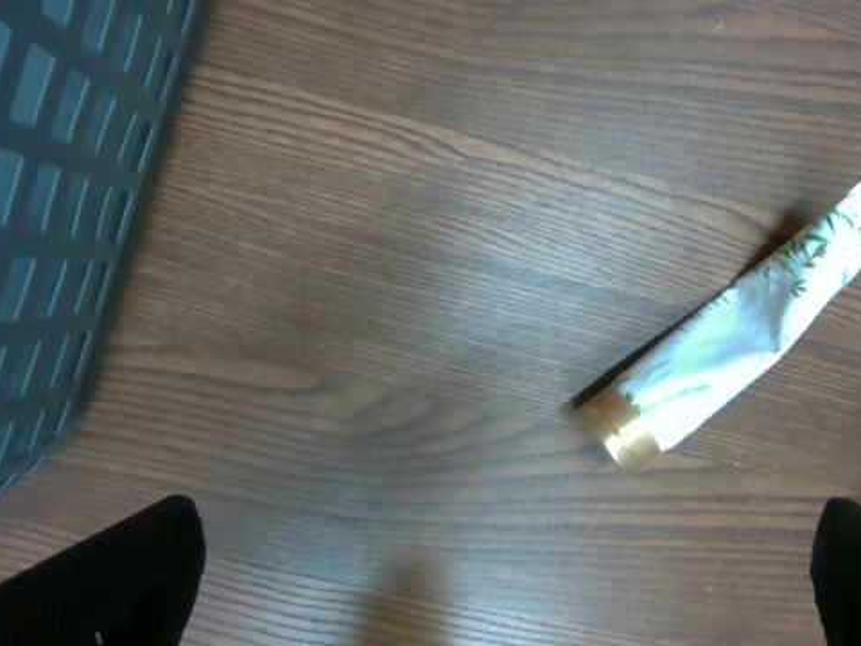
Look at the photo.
Input: Which is closer to the gripper's fingertips, the tube at <741, 331> or the grey plastic basket at <56, 74>?
Output: grey plastic basket
